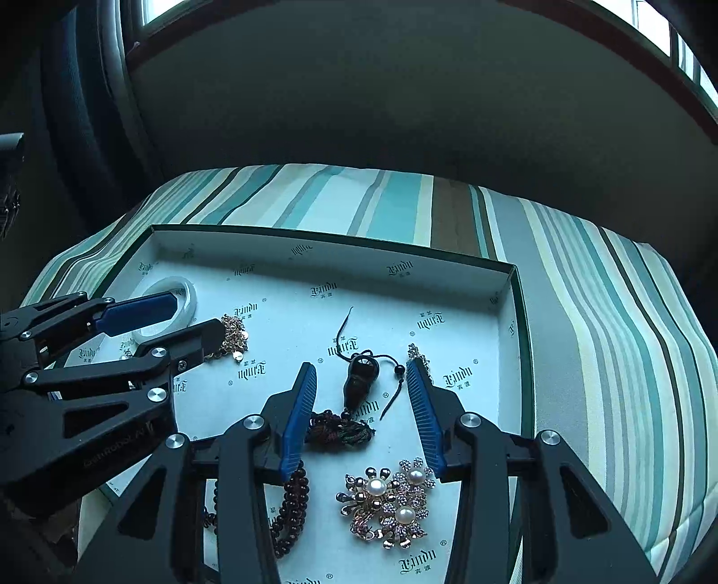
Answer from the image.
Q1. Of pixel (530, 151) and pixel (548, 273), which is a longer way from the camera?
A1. Pixel (530, 151) lies farther out.

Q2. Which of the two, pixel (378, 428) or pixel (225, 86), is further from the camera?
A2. Pixel (225, 86) is further away.

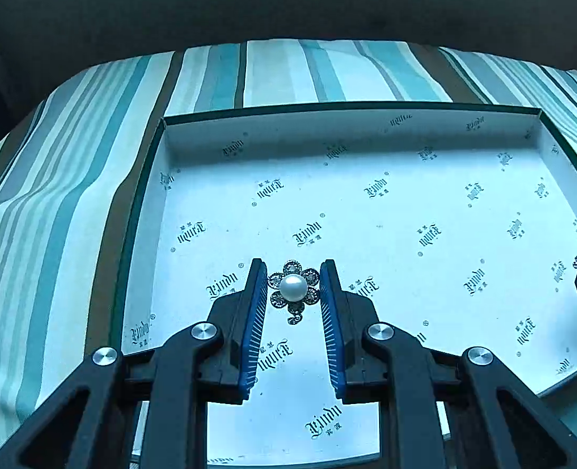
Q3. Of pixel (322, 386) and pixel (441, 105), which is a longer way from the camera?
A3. Pixel (441, 105) lies farther out.

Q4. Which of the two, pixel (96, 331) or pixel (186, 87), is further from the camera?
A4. Pixel (186, 87) is further away.

